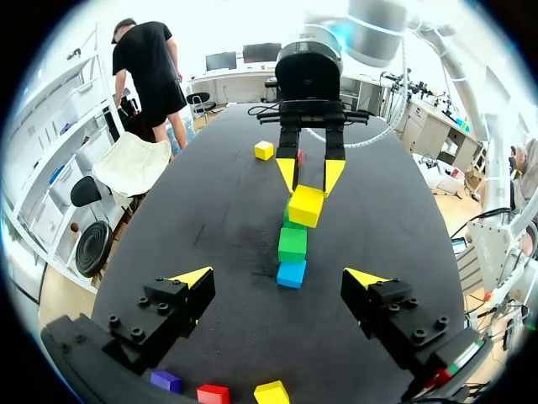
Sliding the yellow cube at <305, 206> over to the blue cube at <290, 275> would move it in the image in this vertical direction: down.
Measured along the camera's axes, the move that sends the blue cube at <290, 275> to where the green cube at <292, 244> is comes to 0.1 centimetres right, 3.9 centimetres up and 0.3 centimetres back.
